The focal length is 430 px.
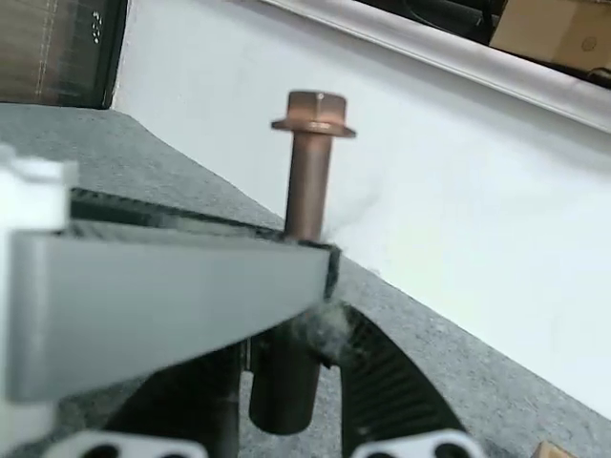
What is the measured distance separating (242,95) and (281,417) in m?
0.501

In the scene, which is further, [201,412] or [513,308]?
[513,308]

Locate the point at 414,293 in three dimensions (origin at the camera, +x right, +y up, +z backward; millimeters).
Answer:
(111, -73, -487)

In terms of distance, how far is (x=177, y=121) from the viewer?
62.2cm

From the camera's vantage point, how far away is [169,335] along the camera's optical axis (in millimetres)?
66

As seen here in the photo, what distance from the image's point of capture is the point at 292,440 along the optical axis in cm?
26.2

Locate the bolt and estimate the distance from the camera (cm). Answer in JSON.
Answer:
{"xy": [310, 172], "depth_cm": 10.8}

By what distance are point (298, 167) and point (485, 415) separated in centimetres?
32.5

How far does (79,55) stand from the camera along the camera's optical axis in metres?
0.636

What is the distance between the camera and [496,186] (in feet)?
1.397

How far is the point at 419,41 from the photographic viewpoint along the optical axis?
16.22 inches

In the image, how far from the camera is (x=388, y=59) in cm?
45.6

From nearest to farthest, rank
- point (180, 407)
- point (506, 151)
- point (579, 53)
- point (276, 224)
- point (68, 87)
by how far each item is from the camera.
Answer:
point (180, 407), point (579, 53), point (506, 151), point (276, 224), point (68, 87)

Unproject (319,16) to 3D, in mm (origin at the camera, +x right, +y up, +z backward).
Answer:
(3, 229, -466)

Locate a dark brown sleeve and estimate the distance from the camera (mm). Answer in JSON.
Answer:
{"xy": [282, 386], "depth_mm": 116}

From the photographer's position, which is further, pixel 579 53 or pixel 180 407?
pixel 579 53

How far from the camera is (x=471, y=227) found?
0.444 meters

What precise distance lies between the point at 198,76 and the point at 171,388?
575 millimetres

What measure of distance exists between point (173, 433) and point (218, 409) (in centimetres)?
1.0
